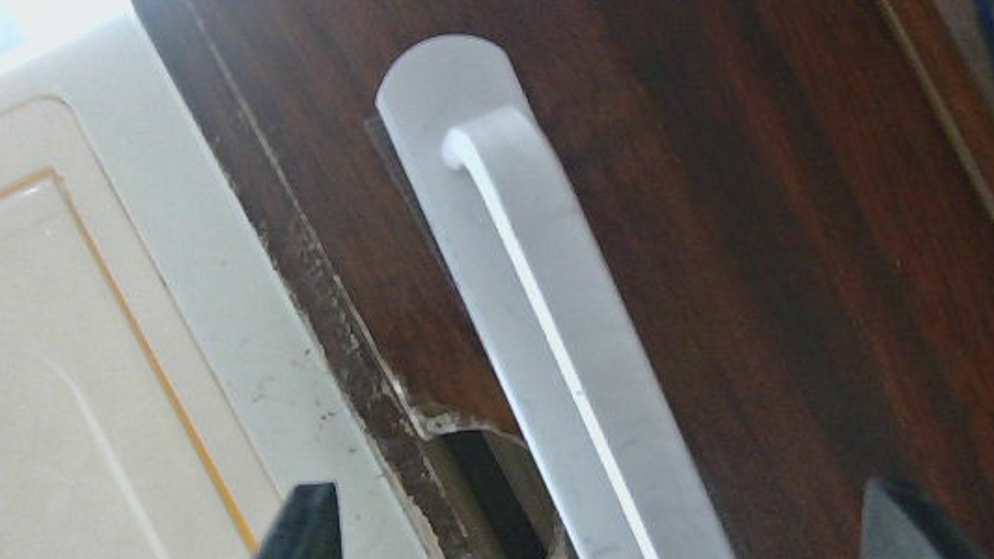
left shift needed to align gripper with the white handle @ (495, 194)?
Yes
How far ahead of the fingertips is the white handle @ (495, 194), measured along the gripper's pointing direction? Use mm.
32
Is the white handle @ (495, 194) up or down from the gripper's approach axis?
up
